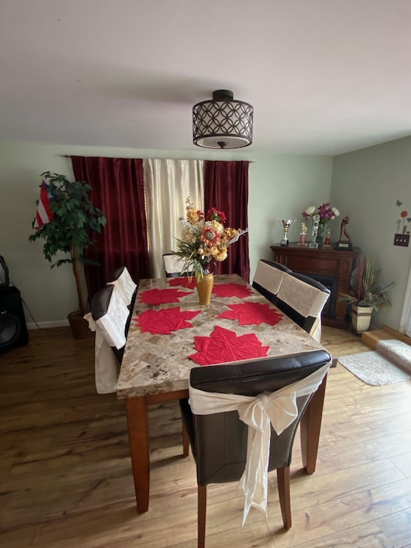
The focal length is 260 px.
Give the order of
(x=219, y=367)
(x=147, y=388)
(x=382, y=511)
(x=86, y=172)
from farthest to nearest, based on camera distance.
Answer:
1. (x=86, y=172)
2. (x=382, y=511)
3. (x=147, y=388)
4. (x=219, y=367)

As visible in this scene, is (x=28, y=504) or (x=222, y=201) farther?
(x=222, y=201)

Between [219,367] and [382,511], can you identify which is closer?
[219,367]

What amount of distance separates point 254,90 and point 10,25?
119 centimetres

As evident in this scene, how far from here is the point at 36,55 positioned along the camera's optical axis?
1258 mm

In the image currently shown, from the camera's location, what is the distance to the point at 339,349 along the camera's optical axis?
9.28ft

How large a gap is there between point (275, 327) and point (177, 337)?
60cm

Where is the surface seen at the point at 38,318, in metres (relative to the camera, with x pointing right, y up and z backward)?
(-2.15, -0.58, -3.52)

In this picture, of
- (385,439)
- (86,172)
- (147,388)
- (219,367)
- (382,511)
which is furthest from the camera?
(86,172)

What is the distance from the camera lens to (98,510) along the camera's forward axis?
4.54 ft

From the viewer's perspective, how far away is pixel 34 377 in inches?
98.5

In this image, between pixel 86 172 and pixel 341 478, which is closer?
pixel 341 478

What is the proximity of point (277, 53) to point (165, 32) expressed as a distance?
51cm

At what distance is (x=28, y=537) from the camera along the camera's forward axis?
4.22 ft

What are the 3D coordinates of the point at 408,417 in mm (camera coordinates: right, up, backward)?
(1511, -1067, -1894)

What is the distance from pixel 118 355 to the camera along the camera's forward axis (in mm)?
1500

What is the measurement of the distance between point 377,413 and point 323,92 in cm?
227

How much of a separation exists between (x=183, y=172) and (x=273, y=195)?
1.28 m

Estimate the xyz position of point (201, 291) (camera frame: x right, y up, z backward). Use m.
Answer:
(-0.02, -0.13, -1.99)

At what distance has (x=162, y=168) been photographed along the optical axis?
3308 mm

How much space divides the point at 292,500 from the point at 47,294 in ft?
11.0

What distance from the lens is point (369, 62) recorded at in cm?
127

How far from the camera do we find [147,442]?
1.24 m
